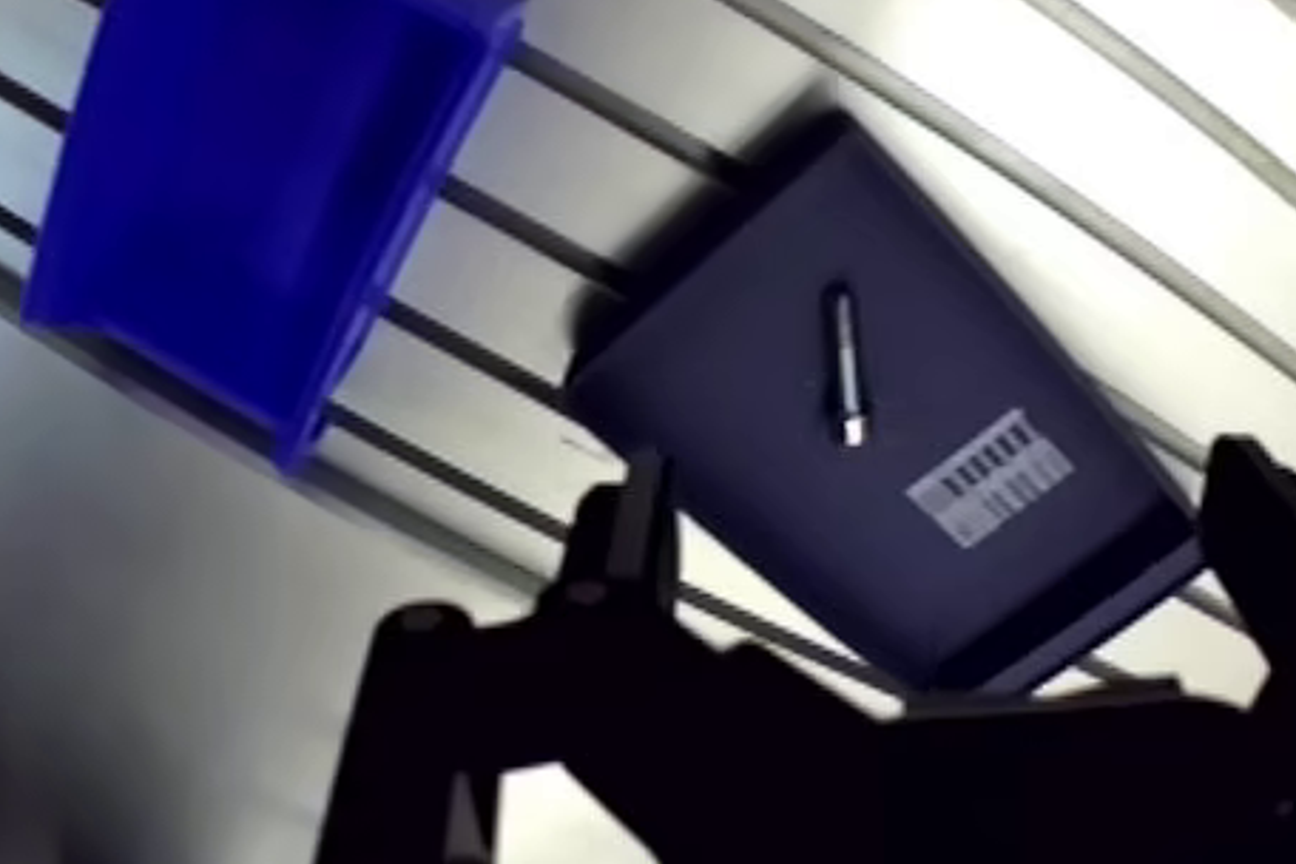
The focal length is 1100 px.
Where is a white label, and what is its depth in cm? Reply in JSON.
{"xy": [990, 484], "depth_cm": 37.9}
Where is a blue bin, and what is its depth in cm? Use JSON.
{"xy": [268, 143], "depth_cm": 33.1}
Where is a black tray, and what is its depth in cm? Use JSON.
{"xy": [748, 311], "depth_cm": 35.1}
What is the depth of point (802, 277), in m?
0.346
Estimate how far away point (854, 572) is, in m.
0.396
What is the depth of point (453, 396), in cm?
37.3
